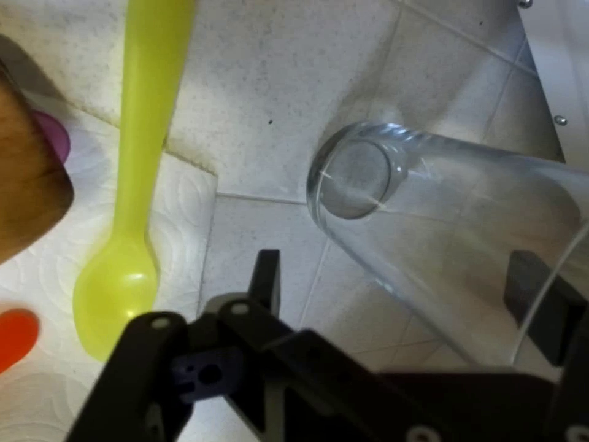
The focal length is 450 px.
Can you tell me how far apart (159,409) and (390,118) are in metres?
0.201

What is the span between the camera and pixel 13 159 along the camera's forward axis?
0.446ft

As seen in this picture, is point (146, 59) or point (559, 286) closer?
point (559, 286)

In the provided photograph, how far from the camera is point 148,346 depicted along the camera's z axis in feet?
0.331

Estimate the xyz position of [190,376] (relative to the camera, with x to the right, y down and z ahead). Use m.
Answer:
(-0.026, 0.039, 0.113)

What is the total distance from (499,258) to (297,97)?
0.117 meters

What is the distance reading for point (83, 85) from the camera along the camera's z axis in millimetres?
162

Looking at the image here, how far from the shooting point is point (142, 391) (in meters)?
0.088

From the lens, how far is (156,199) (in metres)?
0.188

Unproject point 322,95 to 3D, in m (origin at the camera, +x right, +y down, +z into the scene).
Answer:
(0.014, -0.061, 0.218)

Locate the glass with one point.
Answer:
[432,215]

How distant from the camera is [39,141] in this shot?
5.42 inches

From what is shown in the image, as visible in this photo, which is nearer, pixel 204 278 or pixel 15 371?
pixel 15 371

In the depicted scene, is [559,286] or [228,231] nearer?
[559,286]

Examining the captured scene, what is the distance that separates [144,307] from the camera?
196 millimetres

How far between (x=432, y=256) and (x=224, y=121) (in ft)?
0.340

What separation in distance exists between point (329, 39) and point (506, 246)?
12.4cm

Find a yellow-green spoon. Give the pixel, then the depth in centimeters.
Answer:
[135, 178], 17.5 centimeters

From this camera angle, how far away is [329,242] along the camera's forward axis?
262 mm
